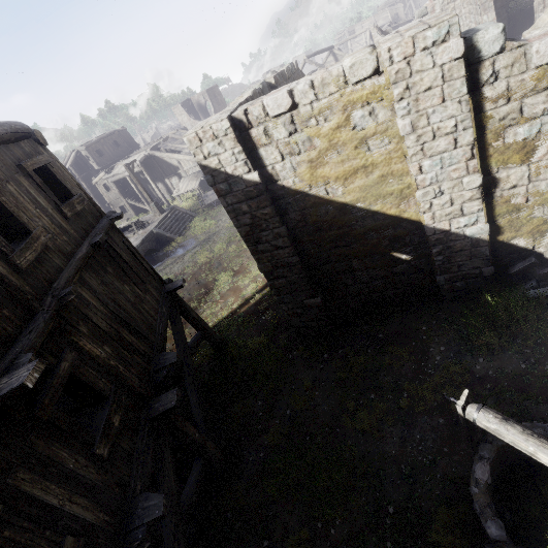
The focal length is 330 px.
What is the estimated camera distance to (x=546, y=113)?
20.0 ft

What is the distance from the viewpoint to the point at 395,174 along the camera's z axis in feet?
24.4

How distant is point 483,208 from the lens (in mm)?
7250

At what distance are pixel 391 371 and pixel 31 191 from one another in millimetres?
9379

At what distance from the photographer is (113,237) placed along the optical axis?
30.8 ft

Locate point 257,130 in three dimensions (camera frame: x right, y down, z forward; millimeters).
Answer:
(-373, -3357, 7517)

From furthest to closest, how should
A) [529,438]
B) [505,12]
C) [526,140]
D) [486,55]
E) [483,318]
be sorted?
[505,12] → [483,318] → [526,140] → [486,55] → [529,438]

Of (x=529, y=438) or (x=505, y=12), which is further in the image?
(x=505, y=12)

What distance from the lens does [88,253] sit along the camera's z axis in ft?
25.3

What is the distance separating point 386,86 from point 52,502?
850 centimetres

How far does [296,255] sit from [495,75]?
5.91 m

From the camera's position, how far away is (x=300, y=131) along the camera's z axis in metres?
7.28

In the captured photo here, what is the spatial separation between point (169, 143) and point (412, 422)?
1454 inches

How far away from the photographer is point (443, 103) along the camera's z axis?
6.06 metres

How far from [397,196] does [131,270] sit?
24.3ft

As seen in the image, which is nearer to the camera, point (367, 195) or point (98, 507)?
point (98, 507)

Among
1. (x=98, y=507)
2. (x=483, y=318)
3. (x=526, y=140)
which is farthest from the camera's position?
(x=483, y=318)

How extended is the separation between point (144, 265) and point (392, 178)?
7.57 meters

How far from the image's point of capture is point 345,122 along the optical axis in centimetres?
693

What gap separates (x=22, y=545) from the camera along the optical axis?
3.94m

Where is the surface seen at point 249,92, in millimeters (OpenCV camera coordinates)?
(-712, -5337, 9392)

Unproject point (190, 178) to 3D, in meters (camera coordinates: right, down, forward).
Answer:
(-8.71, -10.17, 34.53)
